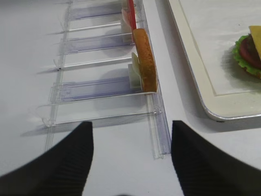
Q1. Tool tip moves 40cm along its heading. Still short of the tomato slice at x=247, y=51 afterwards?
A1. Nope.

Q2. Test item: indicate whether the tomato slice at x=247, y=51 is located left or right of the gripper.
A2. Right.

